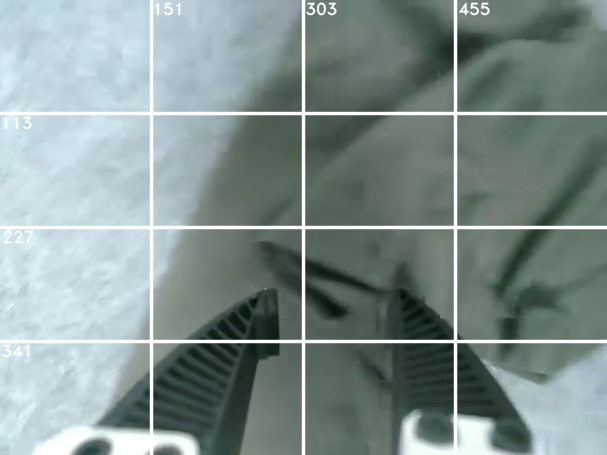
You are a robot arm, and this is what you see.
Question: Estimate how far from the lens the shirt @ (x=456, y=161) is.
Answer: ~18.0 centimetres

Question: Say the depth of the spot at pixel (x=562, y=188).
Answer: ~17.8 centimetres

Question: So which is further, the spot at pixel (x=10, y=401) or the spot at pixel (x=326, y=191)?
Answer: The spot at pixel (x=10, y=401)

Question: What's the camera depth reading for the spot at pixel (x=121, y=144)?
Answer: ~20.1 centimetres

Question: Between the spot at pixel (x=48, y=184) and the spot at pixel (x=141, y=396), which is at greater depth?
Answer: The spot at pixel (x=48, y=184)

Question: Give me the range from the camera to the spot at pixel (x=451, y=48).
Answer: ~18.1 centimetres

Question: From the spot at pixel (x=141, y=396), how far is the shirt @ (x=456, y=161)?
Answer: ~14.9 centimetres

